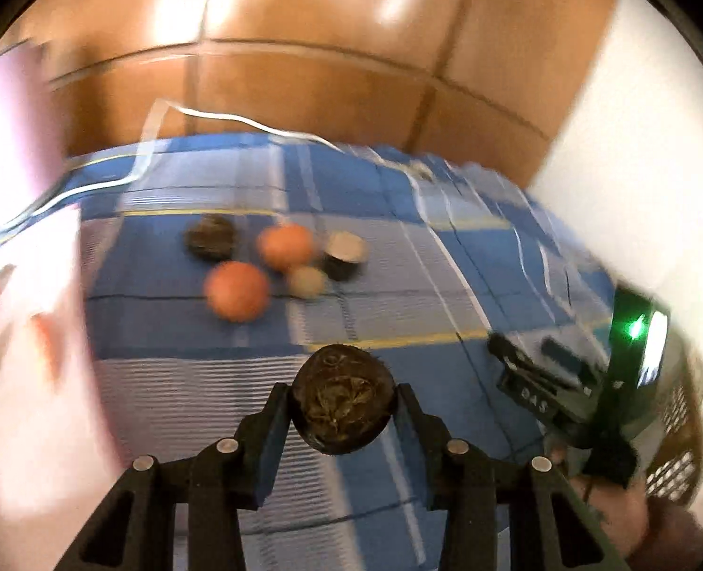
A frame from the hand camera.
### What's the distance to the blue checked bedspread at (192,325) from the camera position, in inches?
6.7 in from the camera.

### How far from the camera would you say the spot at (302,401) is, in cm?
Maybe 9.9 cm.

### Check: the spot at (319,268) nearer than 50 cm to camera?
yes

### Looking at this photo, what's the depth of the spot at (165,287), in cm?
18.1 cm.

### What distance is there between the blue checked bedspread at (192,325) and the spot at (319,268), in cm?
They're about 11.0 cm apart.

